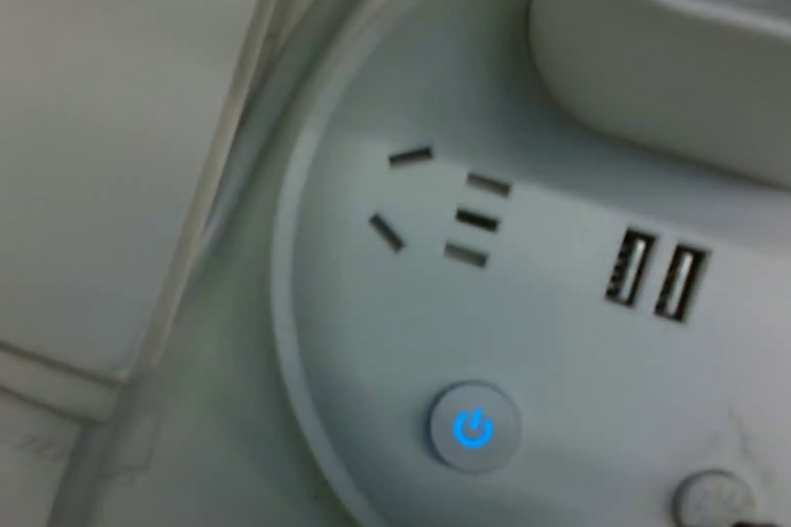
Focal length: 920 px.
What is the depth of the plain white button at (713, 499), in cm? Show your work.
Actual size ≈ 1.4 cm
Endpoints: (673, 499), (756, 499)
Apparent size = 756 - 673 = 83 px
Depth = focal length · actual size / apparent size = 920 · 1.4 / 83 = 15.5 cm
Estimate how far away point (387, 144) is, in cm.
16.0
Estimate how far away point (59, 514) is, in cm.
19.3
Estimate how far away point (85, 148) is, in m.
0.156
